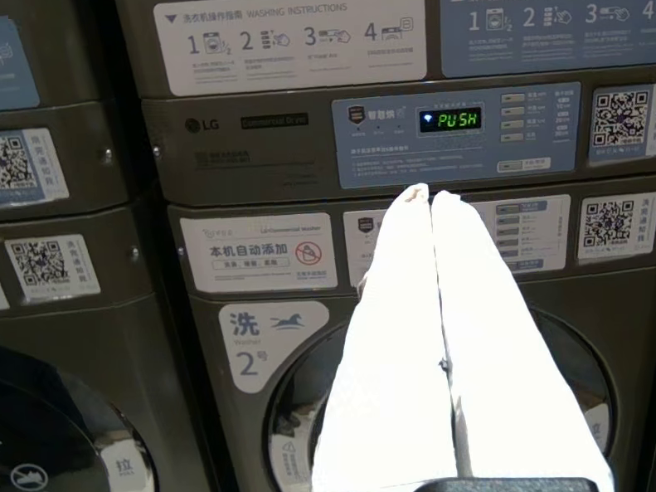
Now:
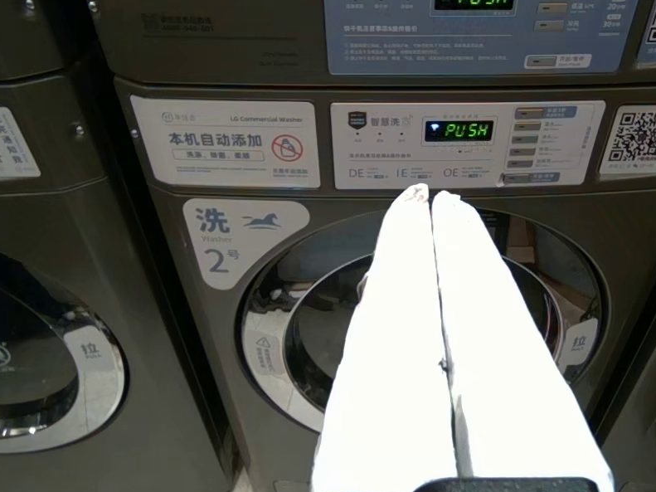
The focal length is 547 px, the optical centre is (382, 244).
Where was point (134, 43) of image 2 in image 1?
[187, 175]
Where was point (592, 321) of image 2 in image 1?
[602, 406]
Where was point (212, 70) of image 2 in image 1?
[247, 192]
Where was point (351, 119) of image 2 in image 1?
[360, 224]
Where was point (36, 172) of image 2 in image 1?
[97, 289]
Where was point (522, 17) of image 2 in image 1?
[490, 133]
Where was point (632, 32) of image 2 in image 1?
[579, 138]
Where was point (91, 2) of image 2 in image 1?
[155, 148]
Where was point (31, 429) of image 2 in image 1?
out of view
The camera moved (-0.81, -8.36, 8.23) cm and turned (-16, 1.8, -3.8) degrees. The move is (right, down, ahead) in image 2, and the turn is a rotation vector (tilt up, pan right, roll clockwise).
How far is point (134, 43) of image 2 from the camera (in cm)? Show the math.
In image 1: (187, 175)
Lens distortion: small
Corrected for the turn = (187, 175) rotated by (16, -1.8, 3.8) degrees = (161, -7)
Disparity in y = -7 − 43 = -50 px
Pixels from centre = -7 − 244 = -251 px
Depth = (focal length × move down − pixels from centre × move ahead) ÷ disparity = (547 × (-8.36) − (-251) × 8.23) ÷ (-50) = (-4572.92 − (-2065.73)) ÷ (-50) = -2507.19 ÷ (-50) = 50.1 cm
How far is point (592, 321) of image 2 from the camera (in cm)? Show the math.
In image 1: (602, 406)
Lens distortion: small
Corrected for the turn = (602, 406) rotated by (16, -1.8, 3.8) degrees = (567, 261)
Disparity in y = 261 − 321 = -60 px
Pixels from centre = 261 − 244 = 17 px
Depth = (focal length × move down − pixels from centre × move ahead) ÷ disparity = (547 × (-8.36) − 17 × 8.23) ÷ (-60) = (-4572.92 − 139.91) ÷ (-60) = -4712.83 ÷ (-60) = 78.5 cm
